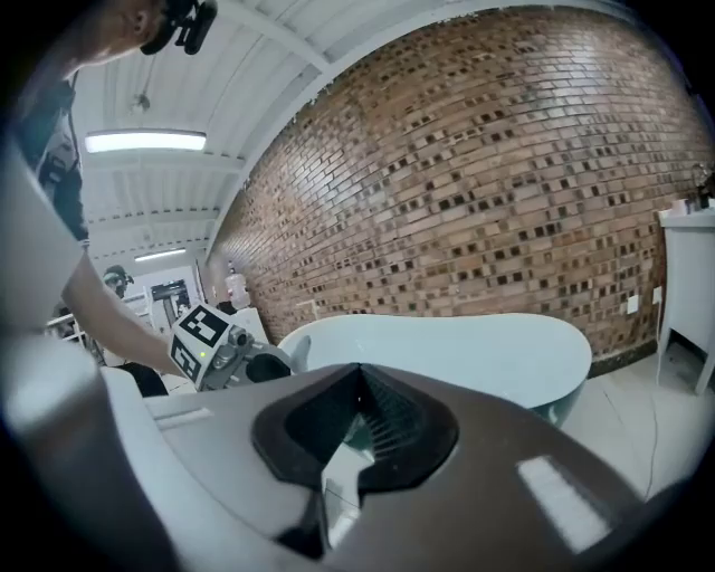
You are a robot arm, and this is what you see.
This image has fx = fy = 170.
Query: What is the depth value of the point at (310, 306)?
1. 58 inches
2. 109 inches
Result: 1.
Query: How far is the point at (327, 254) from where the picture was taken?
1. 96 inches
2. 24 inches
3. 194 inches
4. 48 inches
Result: 4.
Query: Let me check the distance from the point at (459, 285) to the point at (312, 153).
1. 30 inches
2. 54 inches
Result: 2.
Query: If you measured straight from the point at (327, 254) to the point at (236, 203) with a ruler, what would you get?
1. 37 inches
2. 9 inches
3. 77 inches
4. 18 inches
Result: 3.
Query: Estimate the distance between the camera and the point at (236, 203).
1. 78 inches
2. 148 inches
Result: 1.
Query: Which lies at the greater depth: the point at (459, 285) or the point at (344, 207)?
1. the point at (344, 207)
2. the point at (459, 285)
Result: 1.
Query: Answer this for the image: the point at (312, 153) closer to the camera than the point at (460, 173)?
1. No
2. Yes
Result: 1.
